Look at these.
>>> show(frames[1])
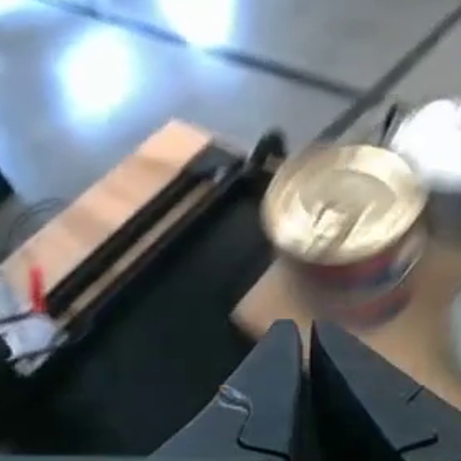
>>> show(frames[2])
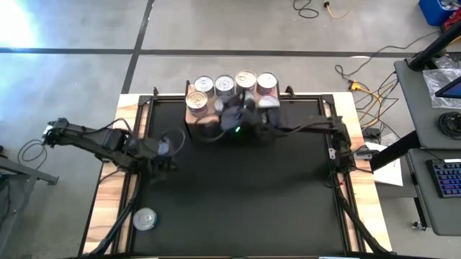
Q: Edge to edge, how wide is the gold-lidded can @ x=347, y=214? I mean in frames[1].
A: about 8.9 cm
